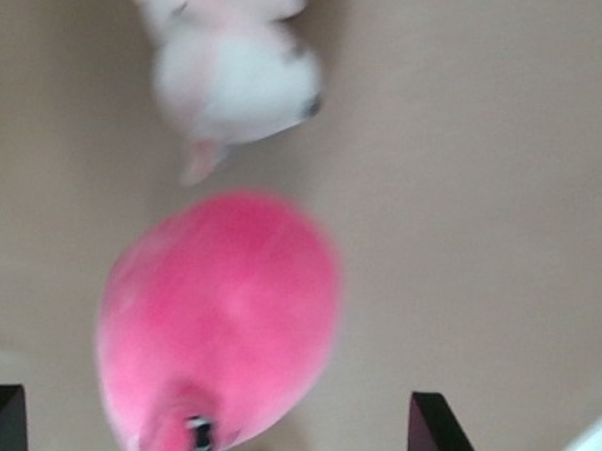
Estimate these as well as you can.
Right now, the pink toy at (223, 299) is 0.21 metres from the gripper tips.
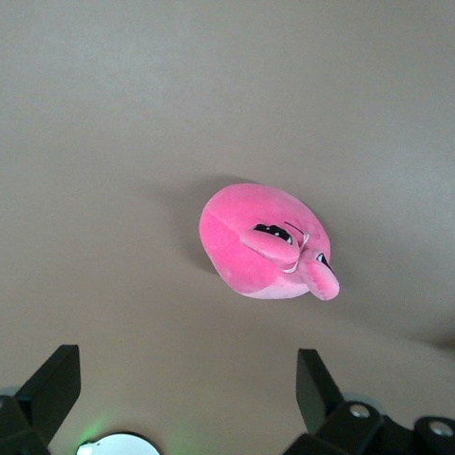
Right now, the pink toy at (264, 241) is 0.24 metres from the gripper tips.
